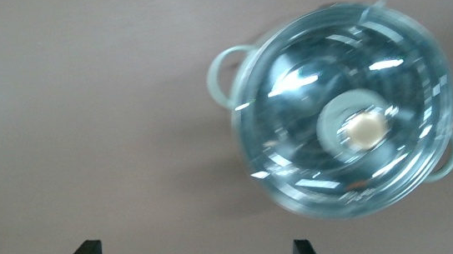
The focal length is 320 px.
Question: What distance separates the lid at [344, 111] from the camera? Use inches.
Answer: Somewhere near 12.7 in.

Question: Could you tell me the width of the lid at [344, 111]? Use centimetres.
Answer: Maybe 25.1 cm.

